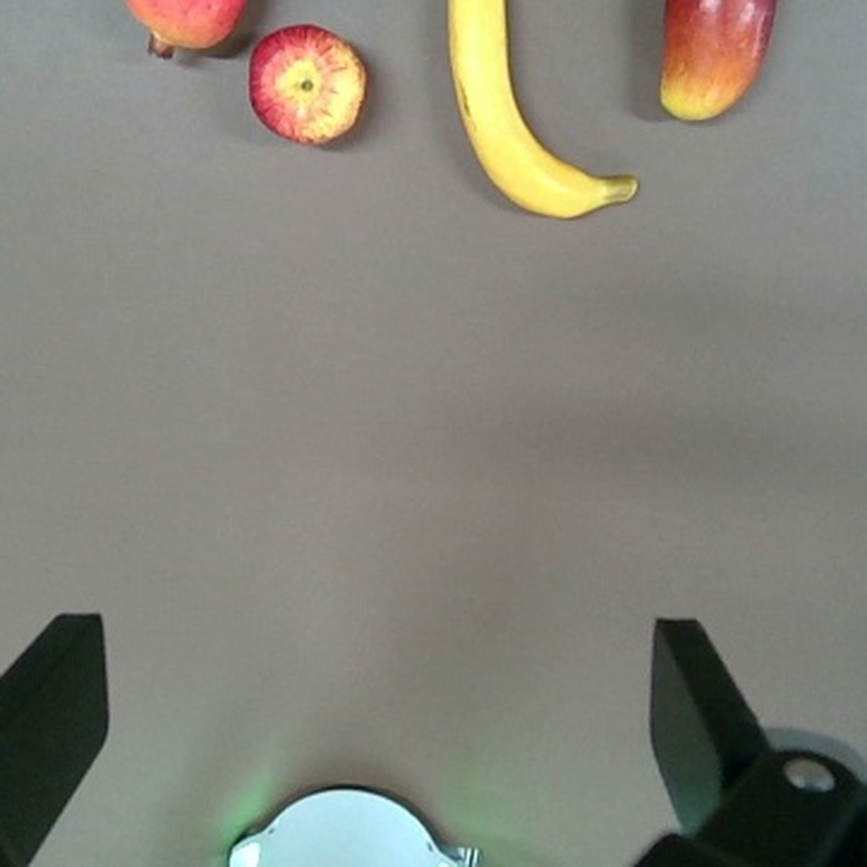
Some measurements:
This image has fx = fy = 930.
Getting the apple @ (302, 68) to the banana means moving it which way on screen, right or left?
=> right
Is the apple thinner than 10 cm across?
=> yes
